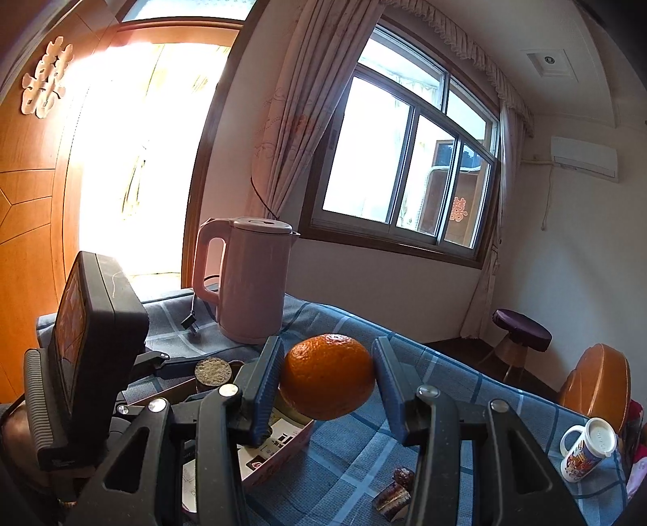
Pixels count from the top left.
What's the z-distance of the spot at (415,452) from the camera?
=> Maybe 27.3 cm.
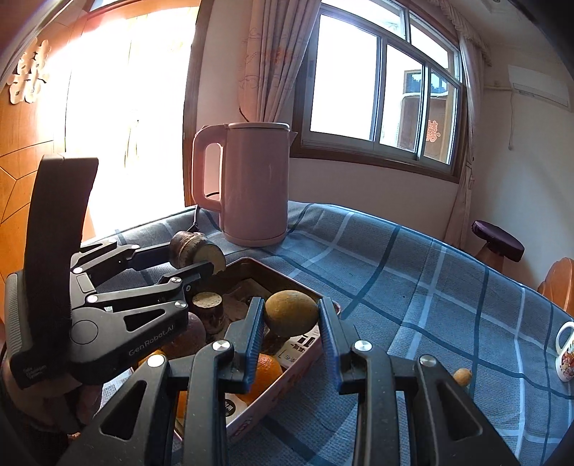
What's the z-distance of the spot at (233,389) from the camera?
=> Maybe 6.3 cm.
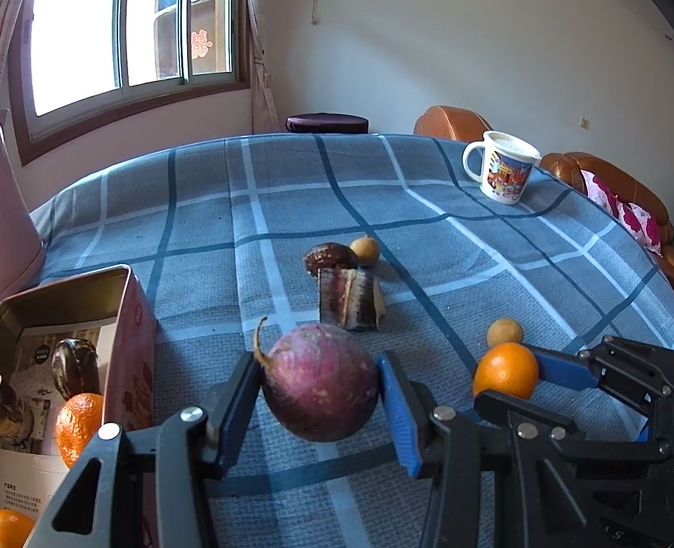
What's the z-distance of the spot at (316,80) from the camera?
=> Maybe 208.2 cm.
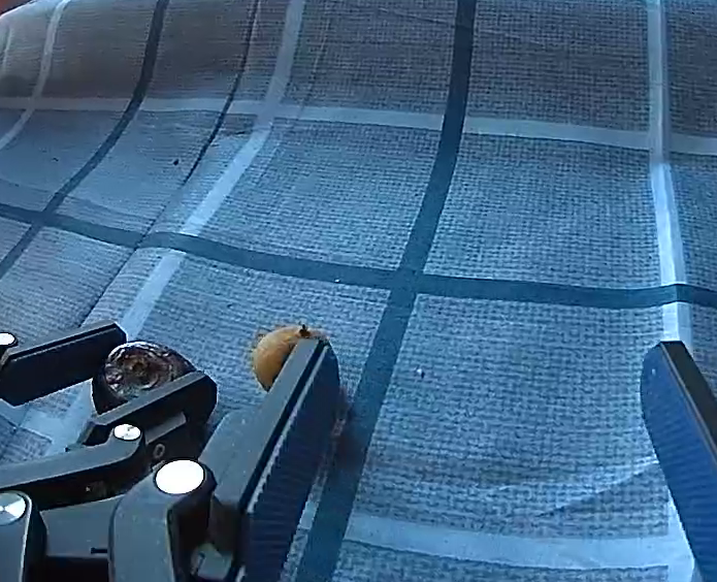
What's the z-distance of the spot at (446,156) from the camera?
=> Maybe 30.1 cm.
